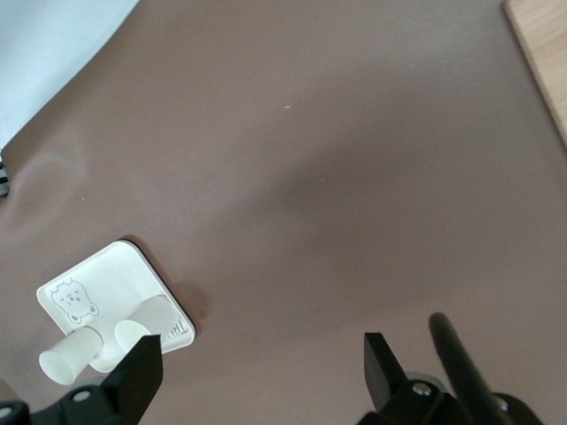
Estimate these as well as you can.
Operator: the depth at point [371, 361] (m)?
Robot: Roughly 0.135 m from the viewpoint.
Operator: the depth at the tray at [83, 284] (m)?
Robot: Roughly 0.636 m from the viewpoint.
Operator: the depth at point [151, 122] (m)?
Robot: Roughly 0.473 m from the viewpoint.
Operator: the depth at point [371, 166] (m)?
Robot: Roughly 0.407 m from the viewpoint.
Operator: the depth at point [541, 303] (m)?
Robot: Roughly 0.406 m from the viewpoint.
